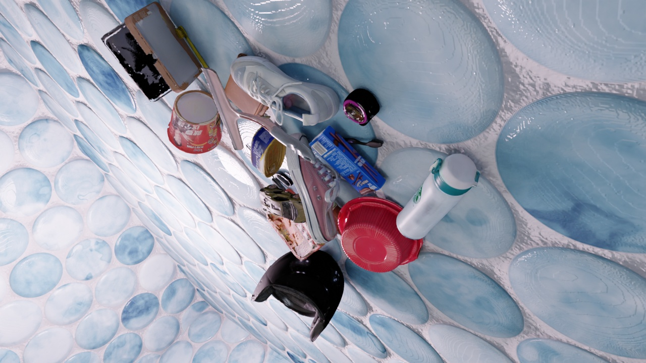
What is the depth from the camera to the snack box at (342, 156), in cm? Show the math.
Edges: (317, 135), (379, 189)
Real size parallel to the image plane: about 16.5 cm
Size in pixels = sqrt((379 - 317)^2 + (189 - 135)^2) = 82 px
Focal length: about 460 px
Distance from the camera = focal length * real size / size in pixels = 460 * 16.5 / 82 = 92.6 cm
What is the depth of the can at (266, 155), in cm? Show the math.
Edges: (251, 140), (281, 166)
Real size parallel to the image plane: about 9.1 cm
Size in pixels = sqrt((281 - 251)^2 + (166 - 140)^2) = 40 px
Distance from the camera = focal length * real size / size in pixels = 460 * 9.1 / 40 = 104.7 cm
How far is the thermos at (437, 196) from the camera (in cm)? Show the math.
Edges: (470, 158), (398, 231)
Real size parallel to the image plane: about 17.6 cm
Size in pixels = sqrt((470 - 398)^2 + (231 - 158)^2) = 103 px
Distance from the camera = focal length * real size / size in pixels = 460 * 17.6 / 103 = 78.6 cm
